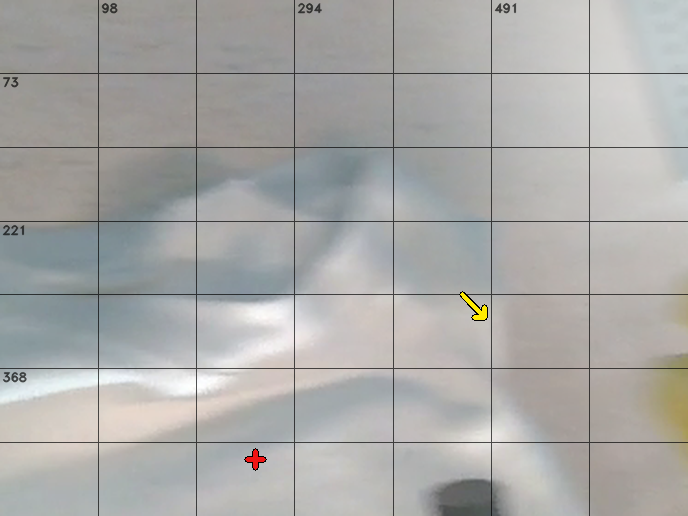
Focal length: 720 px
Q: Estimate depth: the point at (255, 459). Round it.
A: 20 centimeters
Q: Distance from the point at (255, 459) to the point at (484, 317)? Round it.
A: 11 centimeters
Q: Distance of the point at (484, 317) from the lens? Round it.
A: 27 centimeters
